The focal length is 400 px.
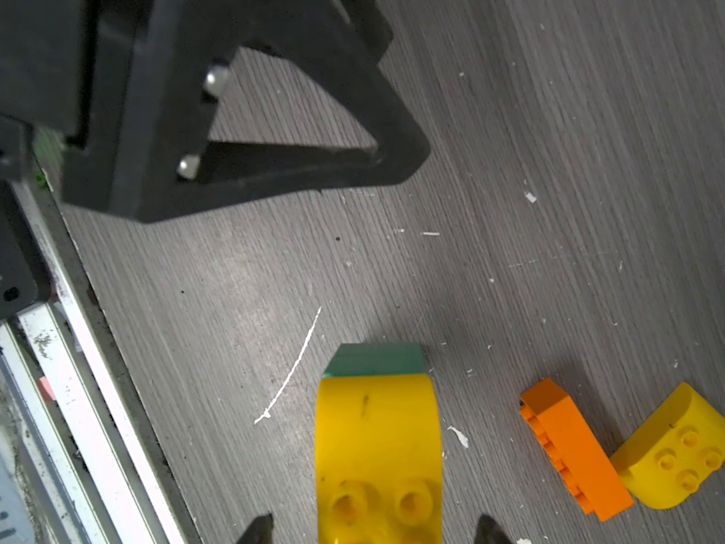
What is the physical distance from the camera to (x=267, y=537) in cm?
8.5

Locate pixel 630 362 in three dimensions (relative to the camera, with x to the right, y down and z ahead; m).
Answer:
(0.151, 0.048, 0.216)

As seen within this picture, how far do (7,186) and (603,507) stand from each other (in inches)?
14.53

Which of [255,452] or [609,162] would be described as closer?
[609,162]

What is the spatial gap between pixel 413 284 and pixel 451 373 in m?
0.053

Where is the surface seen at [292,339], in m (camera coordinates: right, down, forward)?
(-0.041, 0.038, 0.238)

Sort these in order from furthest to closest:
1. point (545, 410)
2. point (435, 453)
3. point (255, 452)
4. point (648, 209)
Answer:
point (255, 452)
point (648, 209)
point (545, 410)
point (435, 453)

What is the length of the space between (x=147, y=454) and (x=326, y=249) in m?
0.167

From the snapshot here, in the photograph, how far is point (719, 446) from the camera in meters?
0.193

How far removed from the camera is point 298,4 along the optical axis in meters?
0.075

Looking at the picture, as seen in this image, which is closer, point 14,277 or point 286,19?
point 286,19

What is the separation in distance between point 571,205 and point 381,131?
0.520 feet

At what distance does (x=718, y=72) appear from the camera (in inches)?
8.21

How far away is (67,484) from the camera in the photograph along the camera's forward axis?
0.849ft

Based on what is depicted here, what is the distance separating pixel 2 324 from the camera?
259mm

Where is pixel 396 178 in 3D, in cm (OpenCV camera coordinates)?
(1.0, -2.5, 12.0)

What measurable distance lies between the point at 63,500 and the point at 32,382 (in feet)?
0.242

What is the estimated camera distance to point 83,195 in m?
0.090

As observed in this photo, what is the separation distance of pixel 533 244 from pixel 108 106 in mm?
202

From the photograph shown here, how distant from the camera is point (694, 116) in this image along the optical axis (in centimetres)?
21.0

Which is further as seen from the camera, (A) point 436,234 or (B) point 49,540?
(B) point 49,540

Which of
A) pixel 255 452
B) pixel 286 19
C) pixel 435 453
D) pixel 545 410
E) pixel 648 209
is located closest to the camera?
pixel 286 19

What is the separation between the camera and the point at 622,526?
0.219 meters
